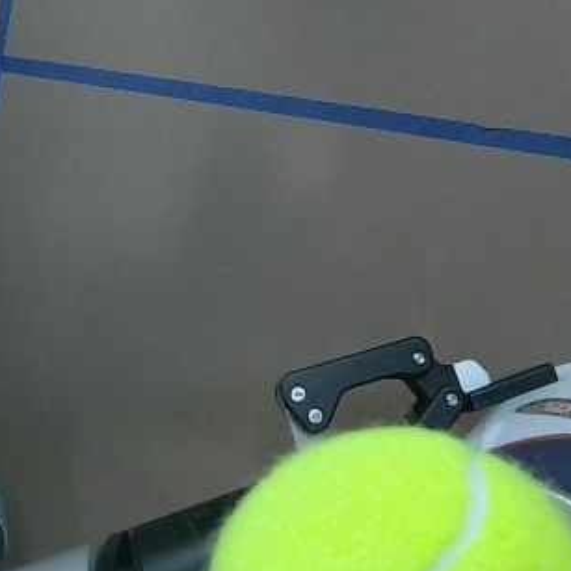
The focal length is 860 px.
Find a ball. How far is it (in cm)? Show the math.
Position in the image: (382, 521)
Endpoints: (224, 522), (566, 522)
Apparent size = 566 - 224 = 342 px
Real size ≈ 6.3 cm
Distance = focal length * real size / apparent size = 860 * 6.3 / 342 = 15.8 cm
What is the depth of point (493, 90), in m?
0.413
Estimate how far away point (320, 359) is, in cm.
43.9
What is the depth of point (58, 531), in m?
0.493
